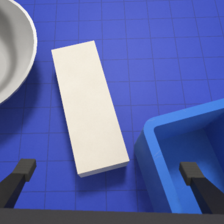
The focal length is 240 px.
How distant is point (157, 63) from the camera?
279 mm

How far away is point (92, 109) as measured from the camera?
0.224 meters

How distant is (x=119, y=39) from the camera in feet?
0.949

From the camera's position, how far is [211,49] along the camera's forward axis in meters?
0.288

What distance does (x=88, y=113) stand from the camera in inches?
8.76

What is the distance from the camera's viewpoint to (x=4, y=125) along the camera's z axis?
0.247 m

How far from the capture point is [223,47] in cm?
28.9

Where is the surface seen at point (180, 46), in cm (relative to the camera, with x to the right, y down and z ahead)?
(8.1, -7.8, 28.8)

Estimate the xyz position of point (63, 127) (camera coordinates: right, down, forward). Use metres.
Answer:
(-0.051, 0.016, 0.248)

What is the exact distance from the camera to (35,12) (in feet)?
0.988

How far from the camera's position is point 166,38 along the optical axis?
0.291 m
